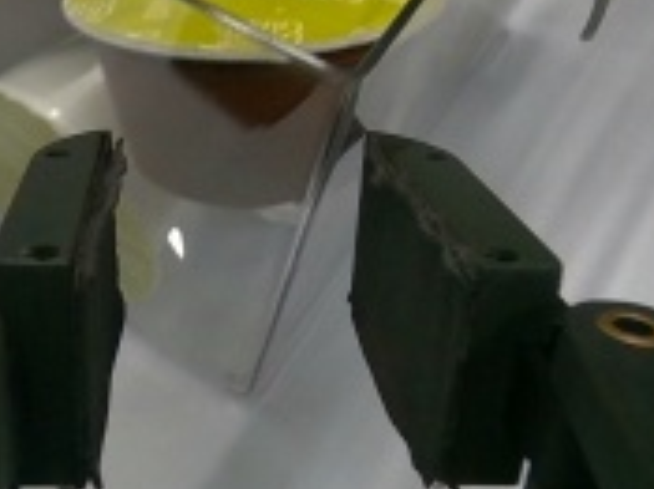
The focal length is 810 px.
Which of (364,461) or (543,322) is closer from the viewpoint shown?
(543,322)

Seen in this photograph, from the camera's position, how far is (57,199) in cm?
8.3

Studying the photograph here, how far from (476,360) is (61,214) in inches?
1.70

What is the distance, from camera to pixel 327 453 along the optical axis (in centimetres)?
16.3

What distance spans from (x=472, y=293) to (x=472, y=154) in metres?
0.14

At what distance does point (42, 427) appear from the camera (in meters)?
0.08

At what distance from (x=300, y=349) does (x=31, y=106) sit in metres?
0.08

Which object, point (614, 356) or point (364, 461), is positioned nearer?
point (614, 356)

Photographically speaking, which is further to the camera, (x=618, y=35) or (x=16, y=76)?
(x=618, y=35)

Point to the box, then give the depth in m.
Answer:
[218,307], 0.142 m

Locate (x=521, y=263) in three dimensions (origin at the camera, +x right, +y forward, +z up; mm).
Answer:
(17, 78, -2)

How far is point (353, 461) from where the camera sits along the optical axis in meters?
0.16

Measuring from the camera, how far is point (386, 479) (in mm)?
162

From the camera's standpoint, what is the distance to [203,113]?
0.310ft

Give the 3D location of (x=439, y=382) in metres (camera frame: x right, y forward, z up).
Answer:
(0.011, 0.084, -0.014)

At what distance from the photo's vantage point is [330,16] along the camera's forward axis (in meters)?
0.10

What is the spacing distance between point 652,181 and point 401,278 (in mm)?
144

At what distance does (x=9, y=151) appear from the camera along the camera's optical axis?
0.13m
